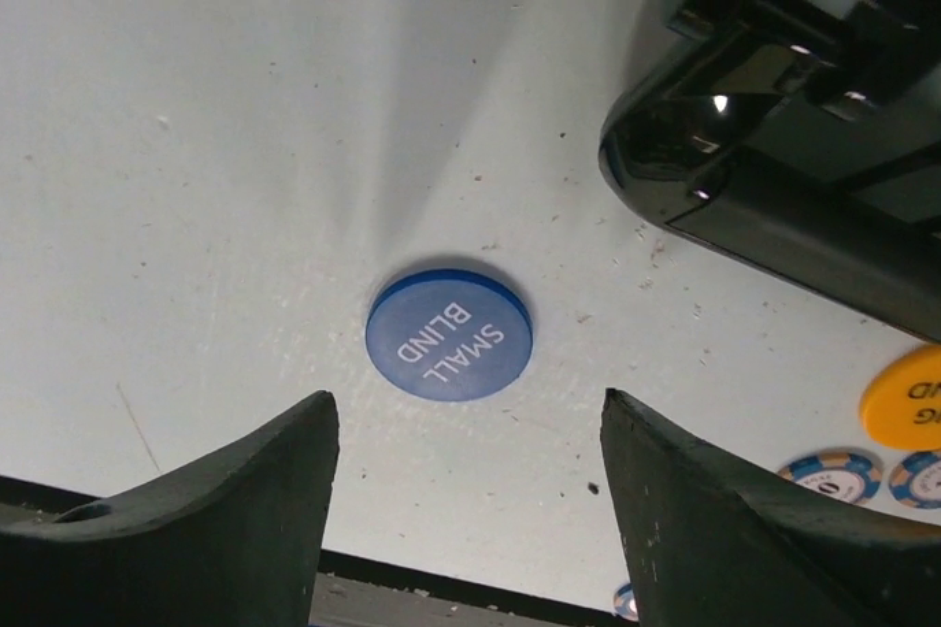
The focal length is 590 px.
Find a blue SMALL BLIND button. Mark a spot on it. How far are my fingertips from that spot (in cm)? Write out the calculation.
Where the fingertips would meet: at (468, 399), depth ~ 14.9 cm
Blue SMALL BLIND button: at (447, 329), depth ~ 17.0 cm
Ahead = object depth - fingertip depth = 17.0 - 14.9 = 2.1 cm
Right of the fingertips ~ -0.6 cm
Down from the fingertips ~ -1.8 cm
Straight-line distance = sqrt(ahead**2 + right**2 + down**2) = sqrt(2.1**2 + (-0.6)**2 + (-1.8)**2) = 2.8 cm
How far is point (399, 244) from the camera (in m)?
0.15
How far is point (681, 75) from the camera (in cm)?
9.3
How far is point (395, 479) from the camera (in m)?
0.22
